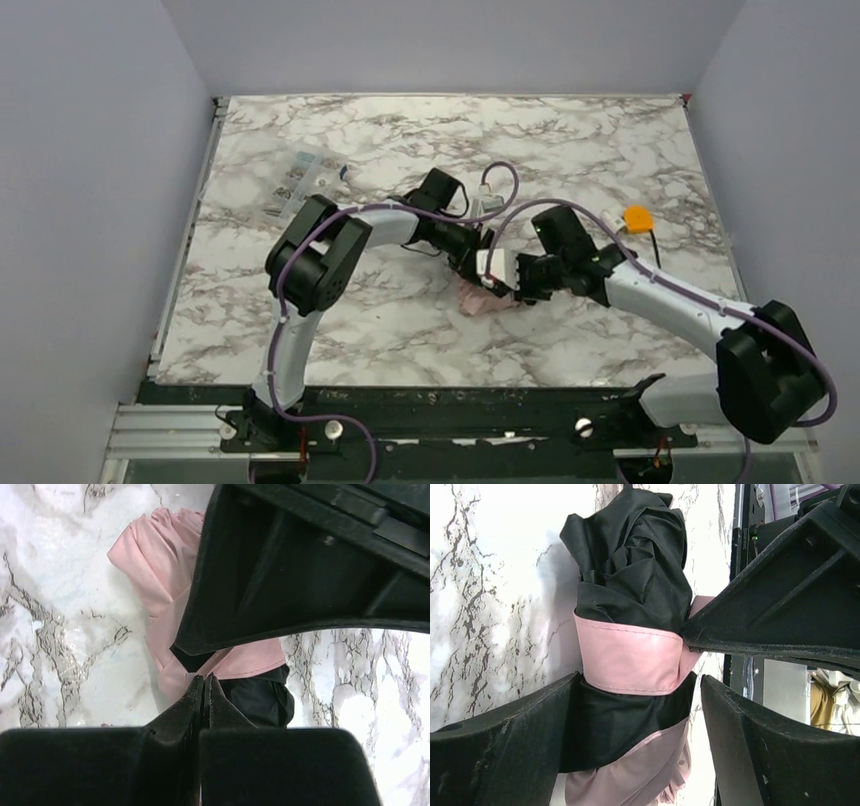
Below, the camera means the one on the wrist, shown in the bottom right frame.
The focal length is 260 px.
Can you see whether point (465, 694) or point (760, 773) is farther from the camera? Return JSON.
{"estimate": "point (465, 694)"}
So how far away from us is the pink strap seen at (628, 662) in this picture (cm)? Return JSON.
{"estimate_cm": 11.8}
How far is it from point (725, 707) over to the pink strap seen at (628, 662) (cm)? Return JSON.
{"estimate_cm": 4.6}
